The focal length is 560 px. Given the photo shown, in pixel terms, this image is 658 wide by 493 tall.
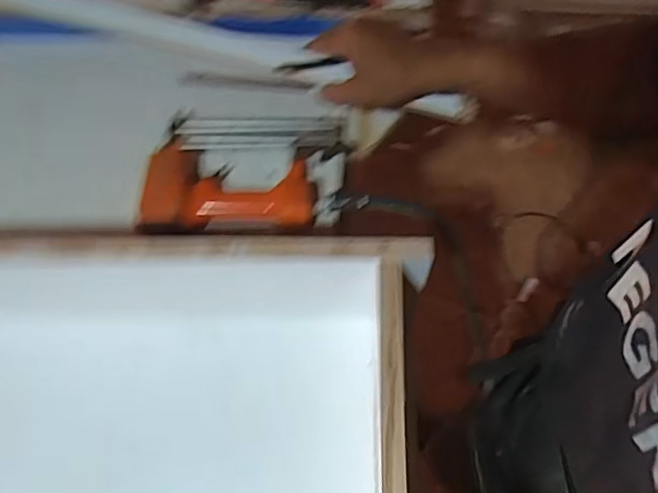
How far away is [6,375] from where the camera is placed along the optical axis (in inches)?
23.90

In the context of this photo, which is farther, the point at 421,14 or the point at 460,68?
the point at 421,14

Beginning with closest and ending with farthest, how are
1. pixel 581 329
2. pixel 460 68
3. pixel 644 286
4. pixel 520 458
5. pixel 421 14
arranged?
pixel 644 286 → pixel 581 329 → pixel 520 458 → pixel 460 68 → pixel 421 14

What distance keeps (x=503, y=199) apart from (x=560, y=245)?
18.9 cm

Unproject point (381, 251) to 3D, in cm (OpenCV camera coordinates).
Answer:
(4.2, 0.5, 45.3)

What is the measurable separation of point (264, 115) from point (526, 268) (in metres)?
0.973

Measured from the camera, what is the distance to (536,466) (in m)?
0.448

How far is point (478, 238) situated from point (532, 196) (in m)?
0.218

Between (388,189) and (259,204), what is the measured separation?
908mm

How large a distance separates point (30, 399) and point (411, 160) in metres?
1.132

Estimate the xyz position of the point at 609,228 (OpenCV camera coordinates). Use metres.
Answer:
(0.705, -0.043, 1.443)

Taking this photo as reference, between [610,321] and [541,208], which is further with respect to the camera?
[541,208]

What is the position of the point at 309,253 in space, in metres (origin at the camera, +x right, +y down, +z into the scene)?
(-0.016, 0.006, 0.461)

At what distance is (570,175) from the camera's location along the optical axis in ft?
5.074

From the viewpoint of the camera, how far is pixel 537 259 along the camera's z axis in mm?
1462

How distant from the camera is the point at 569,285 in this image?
1.376 metres

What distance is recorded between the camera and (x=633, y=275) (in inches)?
12.63

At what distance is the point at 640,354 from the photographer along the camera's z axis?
1.019ft

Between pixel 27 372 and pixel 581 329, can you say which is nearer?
pixel 581 329

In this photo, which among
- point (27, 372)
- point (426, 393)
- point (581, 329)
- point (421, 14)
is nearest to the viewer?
point (581, 329)

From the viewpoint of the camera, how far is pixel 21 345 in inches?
23.66

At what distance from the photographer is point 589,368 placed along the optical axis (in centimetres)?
35.9

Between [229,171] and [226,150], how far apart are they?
2.6 cm
